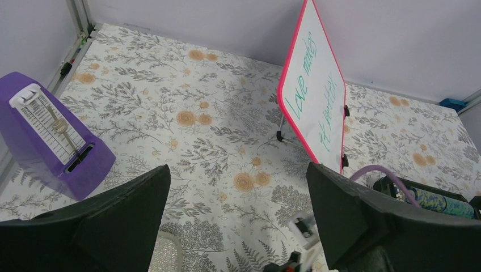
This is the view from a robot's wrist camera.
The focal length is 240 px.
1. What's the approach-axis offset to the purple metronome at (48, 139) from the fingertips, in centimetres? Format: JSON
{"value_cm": 10.7}
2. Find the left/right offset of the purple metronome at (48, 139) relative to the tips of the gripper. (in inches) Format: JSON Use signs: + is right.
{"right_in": -9.2}
